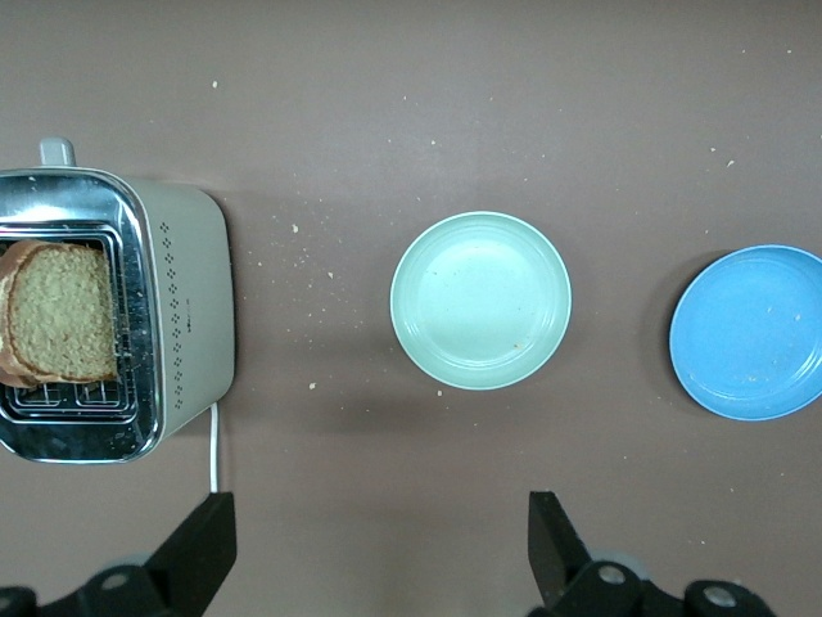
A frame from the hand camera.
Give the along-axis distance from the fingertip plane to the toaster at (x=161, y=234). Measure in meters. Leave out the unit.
0.261
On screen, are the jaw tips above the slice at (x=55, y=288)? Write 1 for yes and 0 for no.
0
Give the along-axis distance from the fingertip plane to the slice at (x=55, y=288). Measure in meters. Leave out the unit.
0.209
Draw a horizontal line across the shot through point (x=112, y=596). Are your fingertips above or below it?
above
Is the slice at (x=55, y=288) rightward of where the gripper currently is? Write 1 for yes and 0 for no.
0
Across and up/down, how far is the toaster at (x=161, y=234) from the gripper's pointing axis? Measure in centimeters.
20.3 left, then 10.7 up
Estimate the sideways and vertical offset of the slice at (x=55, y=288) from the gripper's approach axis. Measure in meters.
0.258 left, then 0.063 up
